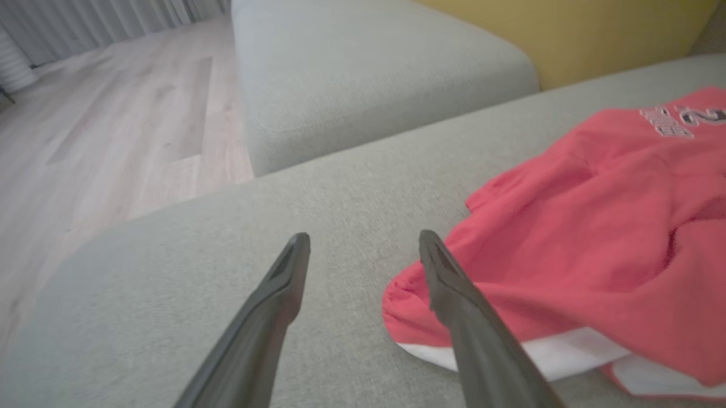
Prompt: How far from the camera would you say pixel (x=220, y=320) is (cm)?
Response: 18.8

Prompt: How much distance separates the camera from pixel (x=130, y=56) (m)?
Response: 2.135

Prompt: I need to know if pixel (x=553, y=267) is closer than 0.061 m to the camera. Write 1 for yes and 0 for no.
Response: 0

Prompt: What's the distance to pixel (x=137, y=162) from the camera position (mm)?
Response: 1046

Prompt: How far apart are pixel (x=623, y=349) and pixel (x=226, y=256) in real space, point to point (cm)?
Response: 25.9

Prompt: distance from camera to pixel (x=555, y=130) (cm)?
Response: 27.9

